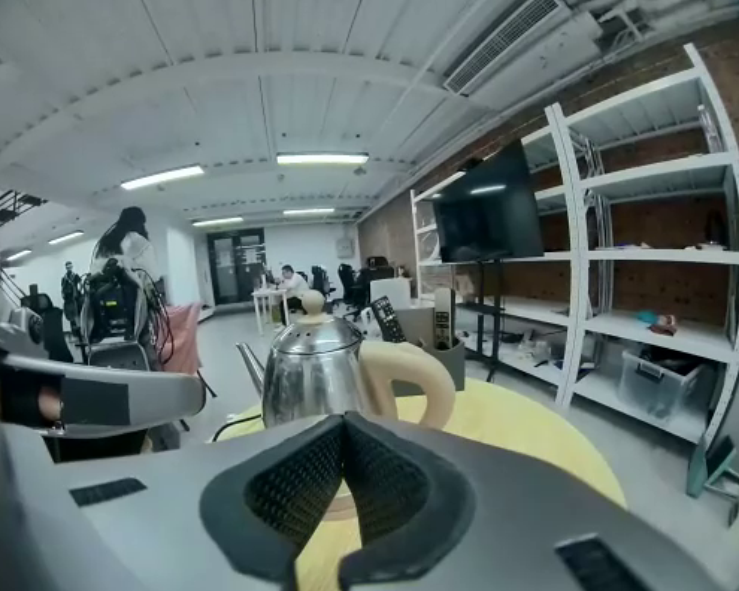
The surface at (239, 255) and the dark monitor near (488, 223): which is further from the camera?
The surface at (239, 255)

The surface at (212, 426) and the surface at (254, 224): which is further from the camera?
The surface at (254, 224)

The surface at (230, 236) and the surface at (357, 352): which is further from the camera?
The surface at (230, 236)

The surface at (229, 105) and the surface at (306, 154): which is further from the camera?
The surface at (306, 154)

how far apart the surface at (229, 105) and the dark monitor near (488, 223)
2.76 m

